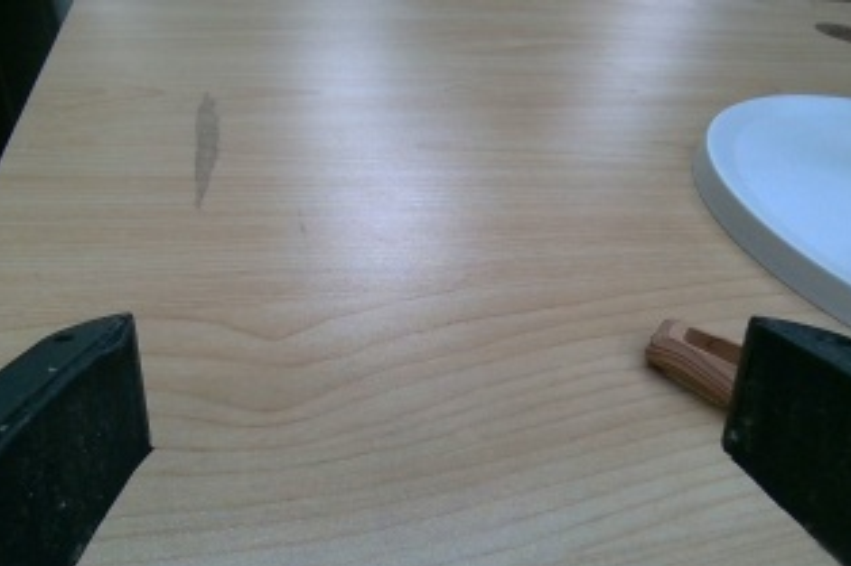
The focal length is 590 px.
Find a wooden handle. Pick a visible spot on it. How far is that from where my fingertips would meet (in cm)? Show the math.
Where the fingertips would meet: pixel (426, 335), depth ~ 11.2 cm
Wooden handle: pixel (692, 356), depth ~ 16.0 cm
Ahead = object depth - fingertip depth = 16.0 - 11.2 = 4.8 cm
Right of the fingertips ~ 7.7 cm
Down from the fingertips ~ 0.6 cm
Total distance = sqrt(ahead**2 + right**2 + down**2) = sqrt(4.8**2 + 7.7**2 + 0.6**2) = 9.1 cm
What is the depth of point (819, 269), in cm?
19.5
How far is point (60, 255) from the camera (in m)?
0.181
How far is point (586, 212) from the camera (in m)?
0.226
